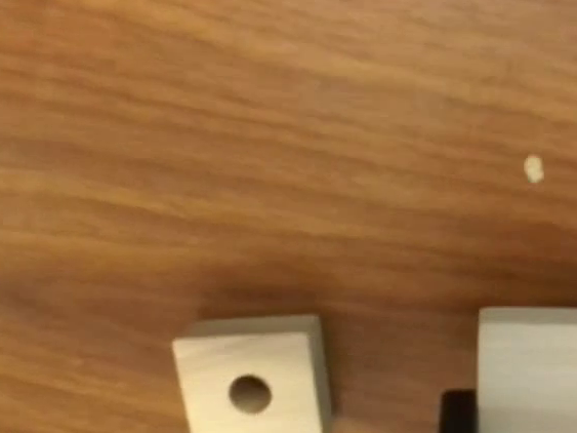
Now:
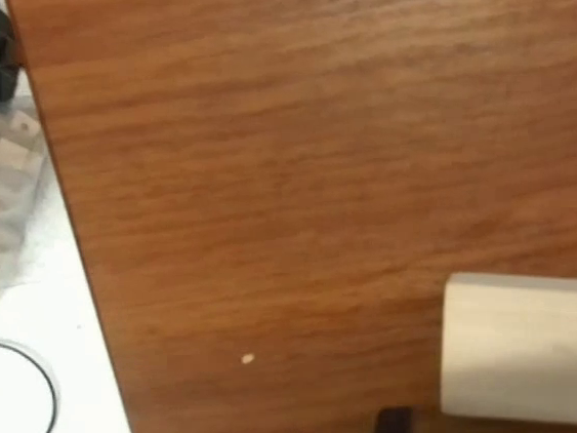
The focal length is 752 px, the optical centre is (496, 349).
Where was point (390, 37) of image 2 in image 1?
out of view
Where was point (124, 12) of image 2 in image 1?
out of view
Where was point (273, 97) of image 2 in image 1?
out of view
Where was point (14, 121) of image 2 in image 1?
out of view
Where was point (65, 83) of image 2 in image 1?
out of view
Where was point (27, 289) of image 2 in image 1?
out of view
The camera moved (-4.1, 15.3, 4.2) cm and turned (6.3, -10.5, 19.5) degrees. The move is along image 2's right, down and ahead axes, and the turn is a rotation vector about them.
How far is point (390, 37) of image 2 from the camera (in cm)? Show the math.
In image 1: out of view, so can't triangulate
Depth ≈ 15.8 cm
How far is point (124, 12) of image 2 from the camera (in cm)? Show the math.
In image 1: out of view, so can't triangulate
Depth ≈ 16.0 cm
